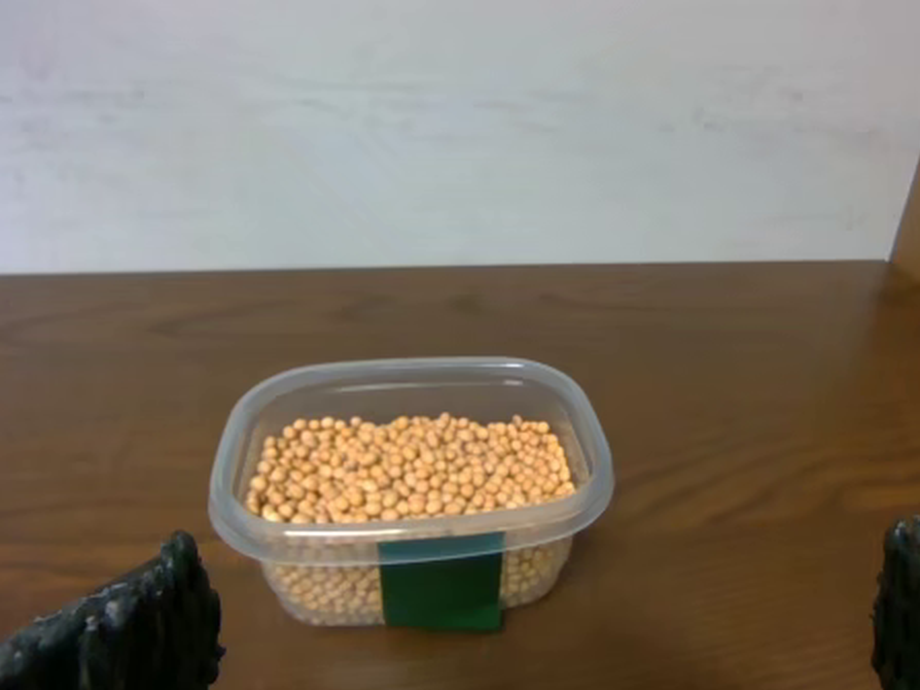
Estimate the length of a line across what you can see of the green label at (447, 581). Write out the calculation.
Real span ≈ 4.4 cm
Opposite edges: (381, 581), (499, 581)
Apparent span = 499 - 381 = 118 px
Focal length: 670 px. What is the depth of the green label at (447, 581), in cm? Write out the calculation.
Distance = focal length × real span / apparent span = 670 × 4.4 / 118 = 25.0 cm
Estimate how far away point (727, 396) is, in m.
0.45
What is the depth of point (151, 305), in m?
0.52
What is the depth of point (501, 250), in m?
0.61
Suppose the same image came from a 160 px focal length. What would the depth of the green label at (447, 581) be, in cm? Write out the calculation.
Distance = focal length × real span / apparent span = 160 × 4.4 / 118 = 6.0 cm
